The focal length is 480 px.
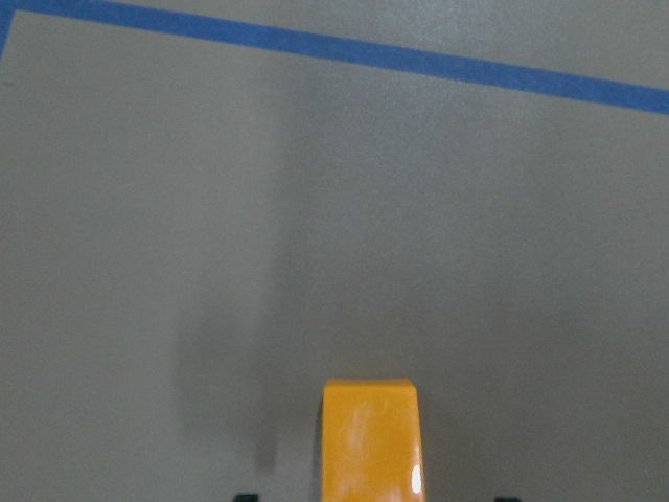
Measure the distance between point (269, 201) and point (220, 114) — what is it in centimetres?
4.2

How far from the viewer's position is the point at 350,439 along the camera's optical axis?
15.4cm

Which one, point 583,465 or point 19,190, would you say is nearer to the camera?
point 583,465

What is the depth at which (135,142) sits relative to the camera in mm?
196

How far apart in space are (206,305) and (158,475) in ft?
0.213

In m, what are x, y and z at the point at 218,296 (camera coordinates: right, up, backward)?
(-0.045, -0.018, -0.187)

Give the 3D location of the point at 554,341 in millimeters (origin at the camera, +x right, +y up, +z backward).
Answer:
(82, -34, -180)

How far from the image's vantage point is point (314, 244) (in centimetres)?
18.8

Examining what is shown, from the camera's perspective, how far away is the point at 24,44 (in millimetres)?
204

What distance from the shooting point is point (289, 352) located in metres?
0.184

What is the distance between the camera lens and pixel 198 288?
18.8 cm

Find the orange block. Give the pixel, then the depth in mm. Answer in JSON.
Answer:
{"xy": [370, 439], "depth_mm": 154}

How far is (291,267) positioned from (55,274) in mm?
94

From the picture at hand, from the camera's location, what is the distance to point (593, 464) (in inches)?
6.87

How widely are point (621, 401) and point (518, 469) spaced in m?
0.045

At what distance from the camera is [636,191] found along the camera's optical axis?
0.186 meters
